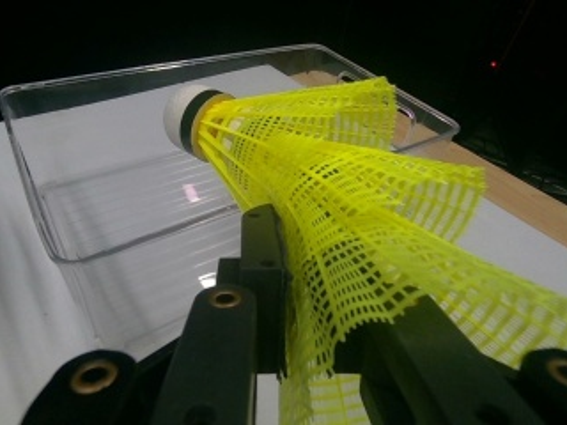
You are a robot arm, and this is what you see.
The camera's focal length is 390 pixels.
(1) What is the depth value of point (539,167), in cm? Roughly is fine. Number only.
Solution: 144
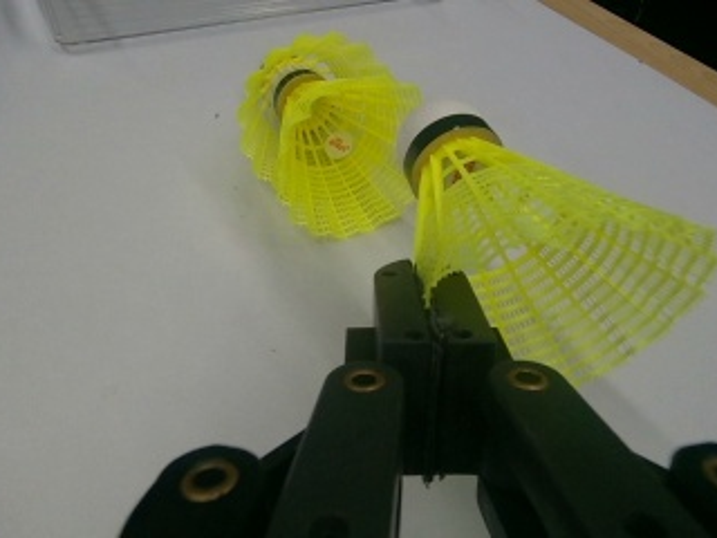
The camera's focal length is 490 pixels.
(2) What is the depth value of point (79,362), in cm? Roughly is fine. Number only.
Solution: 15
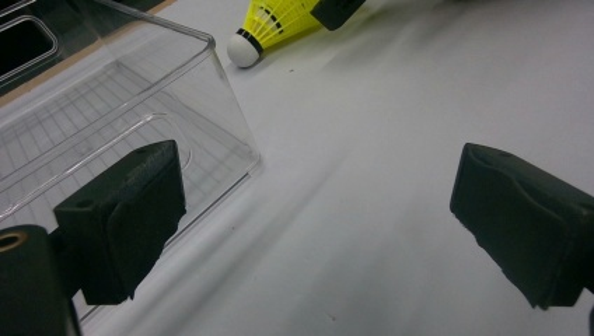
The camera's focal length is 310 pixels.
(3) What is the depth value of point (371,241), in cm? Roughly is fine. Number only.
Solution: 14
